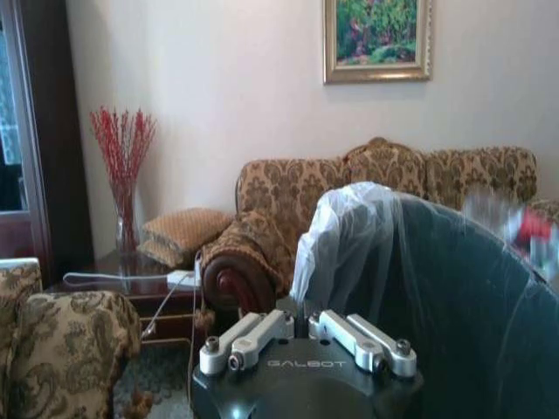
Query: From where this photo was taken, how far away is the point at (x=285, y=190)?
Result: ~6.2 feet
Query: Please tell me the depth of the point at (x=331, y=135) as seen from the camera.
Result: ~7.3 feet
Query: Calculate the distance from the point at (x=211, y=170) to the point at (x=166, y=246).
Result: ~2.2 feet
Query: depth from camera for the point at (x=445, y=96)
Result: ~7.3 feet
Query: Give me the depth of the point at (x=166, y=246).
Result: ~5.5 feet
